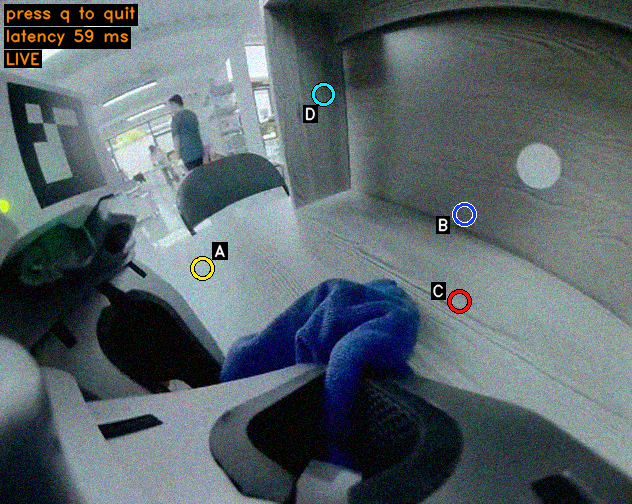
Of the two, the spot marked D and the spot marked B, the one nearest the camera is the spot marked B.
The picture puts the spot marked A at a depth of 26 cm.
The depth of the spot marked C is 15 cm.
